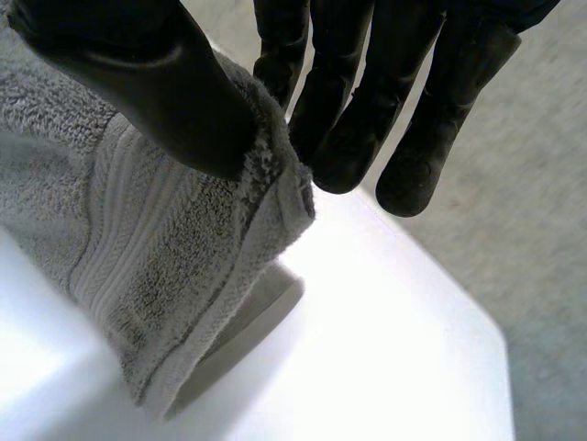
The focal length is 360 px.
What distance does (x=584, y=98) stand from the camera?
0.536m

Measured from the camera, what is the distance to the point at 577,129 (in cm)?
55.2

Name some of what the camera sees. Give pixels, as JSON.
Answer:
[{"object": "towel", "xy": [166, 249]}, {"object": "table", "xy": [367, 349]}]

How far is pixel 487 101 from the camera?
1.968 ft

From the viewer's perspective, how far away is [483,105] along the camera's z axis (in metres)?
0.605
